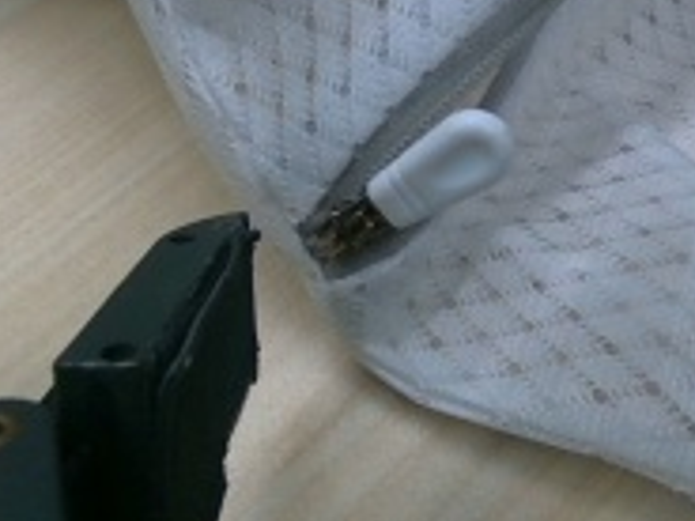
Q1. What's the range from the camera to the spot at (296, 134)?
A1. Maybe 0.118 m.

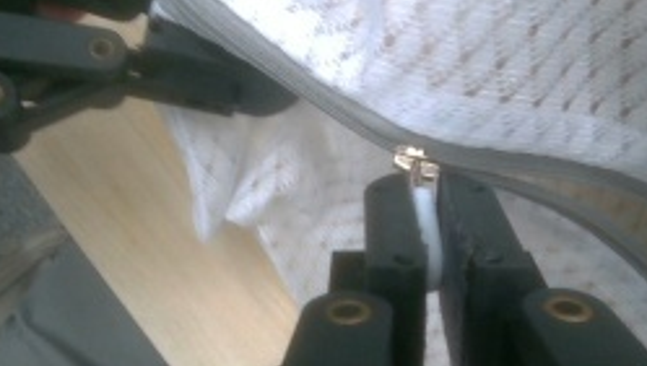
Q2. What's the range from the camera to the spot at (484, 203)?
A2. Maybe 0.086 m.

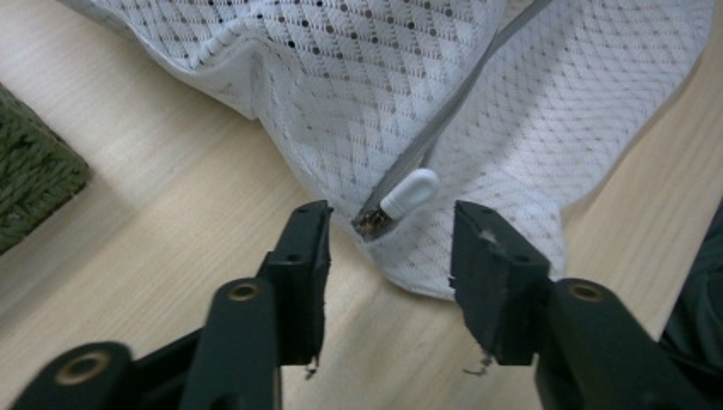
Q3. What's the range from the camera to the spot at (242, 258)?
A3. Maybe 0.145 m.

